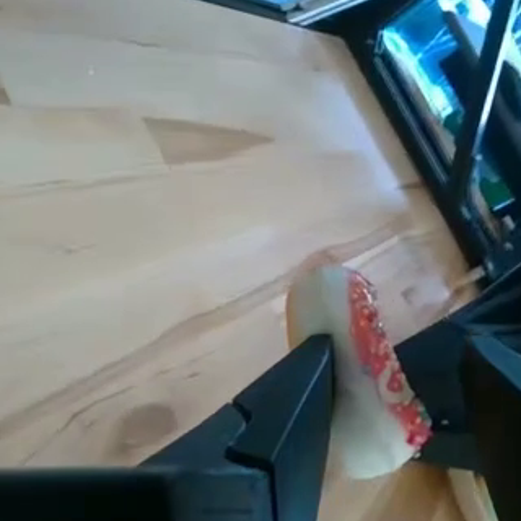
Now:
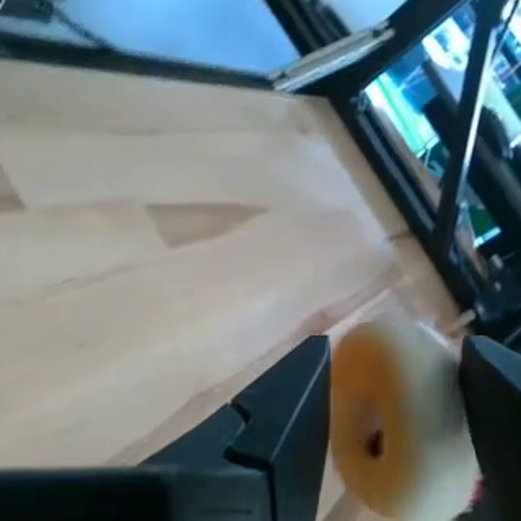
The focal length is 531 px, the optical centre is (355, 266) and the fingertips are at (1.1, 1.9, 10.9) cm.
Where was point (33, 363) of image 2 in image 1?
[10, 265]
